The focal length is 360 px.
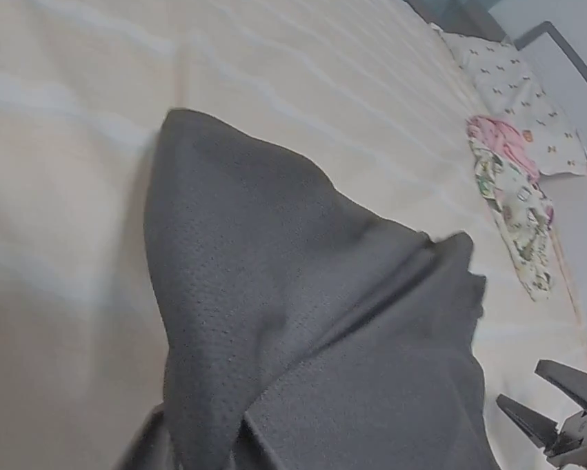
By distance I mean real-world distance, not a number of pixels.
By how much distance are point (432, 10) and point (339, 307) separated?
6.641 ft

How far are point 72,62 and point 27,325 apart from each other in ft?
0.415

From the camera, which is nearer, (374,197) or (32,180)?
(32,180)

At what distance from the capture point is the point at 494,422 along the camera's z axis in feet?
1.052

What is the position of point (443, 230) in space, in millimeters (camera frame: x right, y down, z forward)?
(158, -4, 380)

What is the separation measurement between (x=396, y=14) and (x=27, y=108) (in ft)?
3.442

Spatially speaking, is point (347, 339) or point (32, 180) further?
point (347, 339)

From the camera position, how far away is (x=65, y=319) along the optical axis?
0.099 meters

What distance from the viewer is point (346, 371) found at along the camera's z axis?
0.609 ft

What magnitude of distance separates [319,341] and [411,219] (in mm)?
187

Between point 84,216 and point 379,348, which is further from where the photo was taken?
point 379,348

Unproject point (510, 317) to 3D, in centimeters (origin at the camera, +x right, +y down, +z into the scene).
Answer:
(30.2, 11.1, 47.2)

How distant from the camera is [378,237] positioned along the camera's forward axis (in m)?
0.235

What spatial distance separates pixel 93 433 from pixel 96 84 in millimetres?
150

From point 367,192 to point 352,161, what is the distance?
0.028 metres

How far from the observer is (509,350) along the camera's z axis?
425mm

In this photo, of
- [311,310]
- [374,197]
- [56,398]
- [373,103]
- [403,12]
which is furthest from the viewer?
[403,12]

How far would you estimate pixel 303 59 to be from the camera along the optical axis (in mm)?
316

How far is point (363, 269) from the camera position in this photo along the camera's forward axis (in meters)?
0.212

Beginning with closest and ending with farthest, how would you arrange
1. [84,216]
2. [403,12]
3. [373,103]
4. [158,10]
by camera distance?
[84,216]
[158,10]
[373,103]
[403,12]

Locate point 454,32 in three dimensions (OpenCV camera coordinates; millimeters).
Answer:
(852, -979, 1637)

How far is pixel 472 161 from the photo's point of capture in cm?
66.6

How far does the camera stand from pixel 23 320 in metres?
0.088
